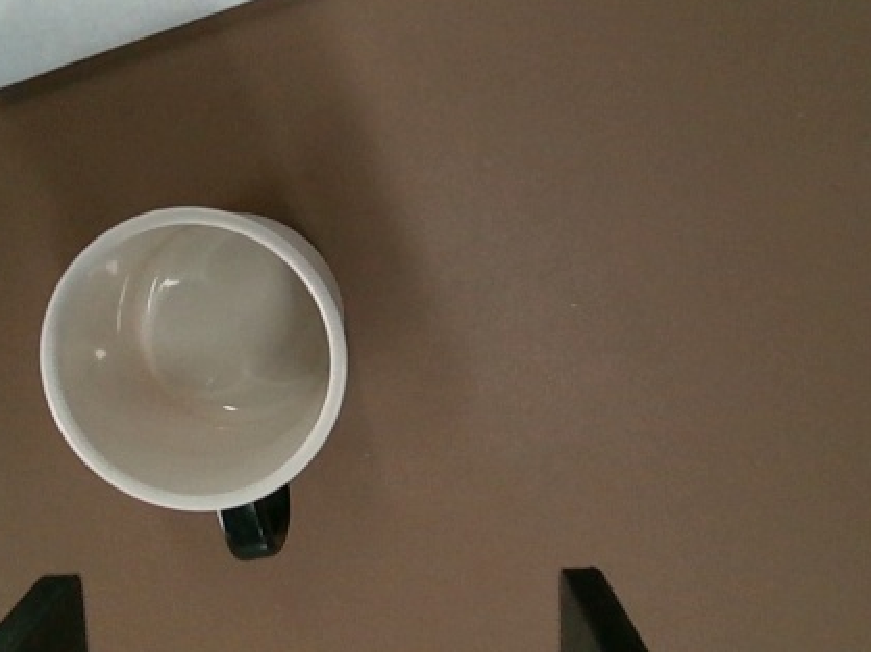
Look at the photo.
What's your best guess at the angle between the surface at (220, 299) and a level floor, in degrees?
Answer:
1°.
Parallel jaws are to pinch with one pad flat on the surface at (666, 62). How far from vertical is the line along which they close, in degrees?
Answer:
0°.
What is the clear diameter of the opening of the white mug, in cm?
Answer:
9.0 cm.
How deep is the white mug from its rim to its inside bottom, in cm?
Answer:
8.2 cm.
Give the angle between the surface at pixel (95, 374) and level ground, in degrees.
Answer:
87°.
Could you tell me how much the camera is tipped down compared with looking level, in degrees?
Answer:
80°.
